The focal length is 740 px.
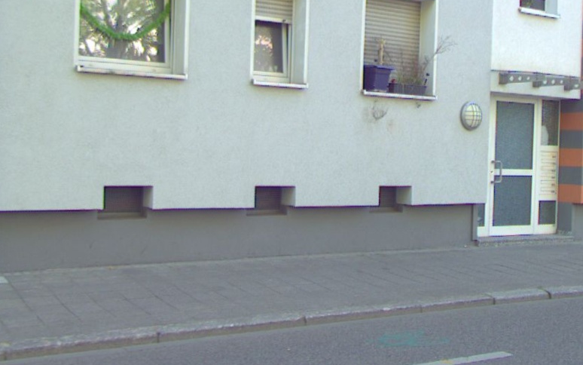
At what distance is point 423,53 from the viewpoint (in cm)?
1038

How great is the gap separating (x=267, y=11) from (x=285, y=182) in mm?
2074

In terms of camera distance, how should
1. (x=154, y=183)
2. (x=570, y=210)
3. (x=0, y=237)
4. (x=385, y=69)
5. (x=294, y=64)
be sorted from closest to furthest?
(x=0, y=237) < (x=154, y=183) < (x=294, y=64) < (x=385, y=69) < (x=570, y=210)

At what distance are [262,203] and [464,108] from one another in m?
3.33

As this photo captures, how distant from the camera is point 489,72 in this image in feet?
36.2

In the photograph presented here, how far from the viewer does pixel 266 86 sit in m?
8.94

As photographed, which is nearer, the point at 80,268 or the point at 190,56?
the point at 80,268

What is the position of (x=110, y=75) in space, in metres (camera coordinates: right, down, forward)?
(-1.96, -1.12, 7.89)

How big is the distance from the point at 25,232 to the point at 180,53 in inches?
100

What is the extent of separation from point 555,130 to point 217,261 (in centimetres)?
672

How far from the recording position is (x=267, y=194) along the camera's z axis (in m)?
9.48

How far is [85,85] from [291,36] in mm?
2788

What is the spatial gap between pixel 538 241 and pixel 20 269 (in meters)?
7.48

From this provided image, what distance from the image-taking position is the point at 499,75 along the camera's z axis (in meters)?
11.1

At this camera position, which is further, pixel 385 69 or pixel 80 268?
pixel 385 69

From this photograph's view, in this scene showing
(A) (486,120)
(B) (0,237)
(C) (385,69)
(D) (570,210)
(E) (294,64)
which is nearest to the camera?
(B) (0,237)

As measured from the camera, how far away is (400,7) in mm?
10379

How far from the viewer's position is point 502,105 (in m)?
11.8

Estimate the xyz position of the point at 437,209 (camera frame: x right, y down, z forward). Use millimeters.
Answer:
(2074, 358, 10755)

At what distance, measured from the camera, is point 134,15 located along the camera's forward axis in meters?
8.50

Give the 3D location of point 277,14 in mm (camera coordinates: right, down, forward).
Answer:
(-187, -2051, 9349)

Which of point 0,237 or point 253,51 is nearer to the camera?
point 0,237

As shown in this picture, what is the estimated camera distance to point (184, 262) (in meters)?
8.32
